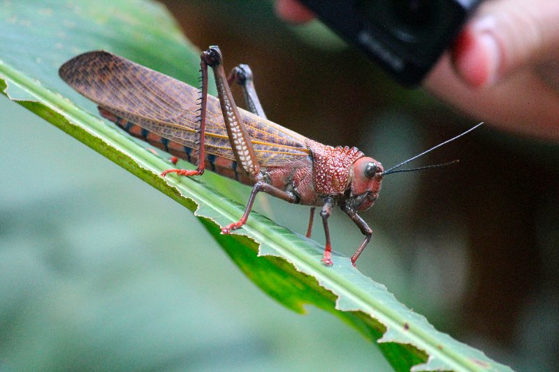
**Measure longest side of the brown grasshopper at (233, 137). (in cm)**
10.5

